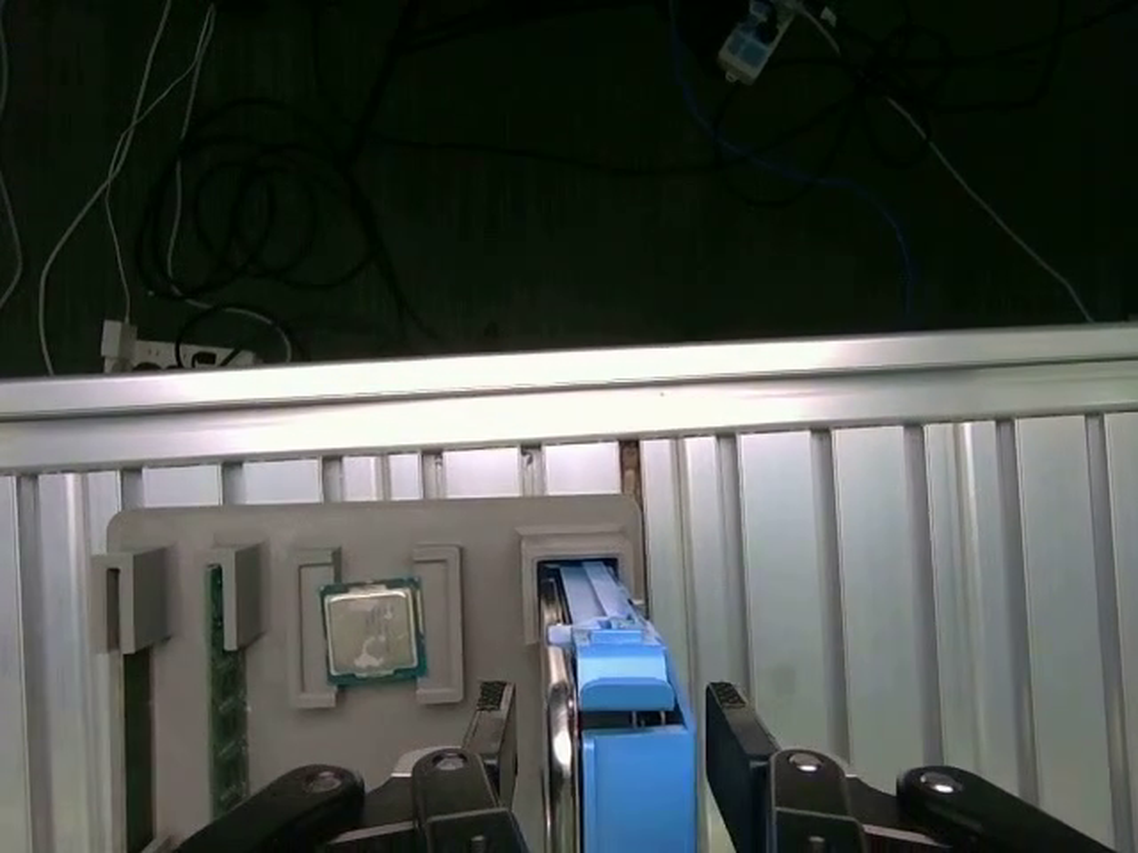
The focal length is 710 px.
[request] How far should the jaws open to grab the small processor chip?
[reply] 3.5cm.
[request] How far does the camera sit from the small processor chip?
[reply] 25.9cm.
